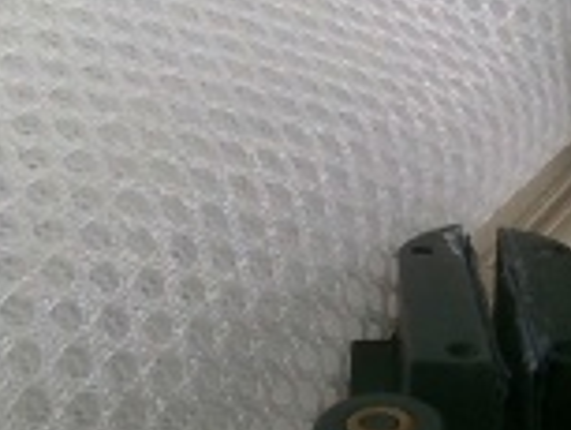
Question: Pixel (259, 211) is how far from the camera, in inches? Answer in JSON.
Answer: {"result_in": 4.3}

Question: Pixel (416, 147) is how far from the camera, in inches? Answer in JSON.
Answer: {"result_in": 4.7}

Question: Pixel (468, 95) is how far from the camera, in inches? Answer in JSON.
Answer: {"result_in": 4.9}

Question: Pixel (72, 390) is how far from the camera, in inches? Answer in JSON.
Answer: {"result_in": 3.8}

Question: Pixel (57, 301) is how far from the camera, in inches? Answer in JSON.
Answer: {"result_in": 3.9}

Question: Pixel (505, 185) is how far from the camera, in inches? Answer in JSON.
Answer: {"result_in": 4.9}

